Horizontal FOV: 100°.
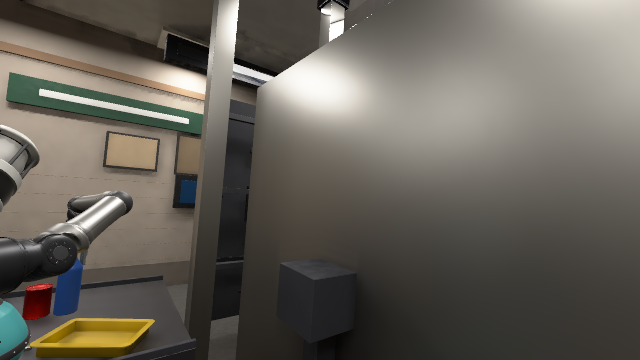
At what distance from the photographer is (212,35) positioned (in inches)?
87.70

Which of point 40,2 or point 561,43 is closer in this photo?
point 561,43

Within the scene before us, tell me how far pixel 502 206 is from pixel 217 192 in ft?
6.34

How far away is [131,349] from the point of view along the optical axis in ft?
3.40

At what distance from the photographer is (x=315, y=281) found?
1004 mm

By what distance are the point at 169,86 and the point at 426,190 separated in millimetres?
4257

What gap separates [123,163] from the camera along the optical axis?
365.3 cm

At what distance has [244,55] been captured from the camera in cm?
388.2

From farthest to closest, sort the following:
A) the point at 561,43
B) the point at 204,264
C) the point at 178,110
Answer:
the point at 178,110 > the point at 204,264 > the point at 561,43

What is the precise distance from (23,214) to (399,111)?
432.4 cm

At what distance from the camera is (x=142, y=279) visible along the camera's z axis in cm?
175.9

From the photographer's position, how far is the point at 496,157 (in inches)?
29.63

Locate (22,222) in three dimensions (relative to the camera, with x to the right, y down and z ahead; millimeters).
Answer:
(-3425, 489, 3129)

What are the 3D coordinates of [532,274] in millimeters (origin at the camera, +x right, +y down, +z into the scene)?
(522, 232, 667)

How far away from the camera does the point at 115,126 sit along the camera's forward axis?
3646 millimetres

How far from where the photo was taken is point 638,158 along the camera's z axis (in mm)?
548

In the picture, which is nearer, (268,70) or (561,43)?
(561,43)

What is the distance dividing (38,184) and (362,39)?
4092 mm

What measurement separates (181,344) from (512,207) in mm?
1235

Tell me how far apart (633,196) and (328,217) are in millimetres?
976

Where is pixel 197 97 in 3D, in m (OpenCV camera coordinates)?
(-1.907, -1.284, 4.230)

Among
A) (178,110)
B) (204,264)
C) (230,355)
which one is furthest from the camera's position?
(178,110)

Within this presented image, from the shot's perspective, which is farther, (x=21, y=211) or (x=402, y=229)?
(x=21, y=211)
